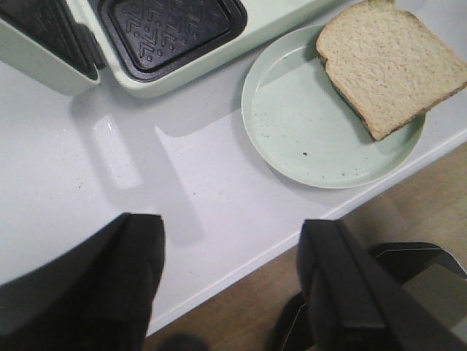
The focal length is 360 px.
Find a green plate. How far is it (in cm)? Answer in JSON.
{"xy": [303, 129], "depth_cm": 38.0}
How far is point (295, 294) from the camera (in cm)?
105.0
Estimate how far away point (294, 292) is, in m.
1.051
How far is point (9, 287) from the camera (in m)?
0.072
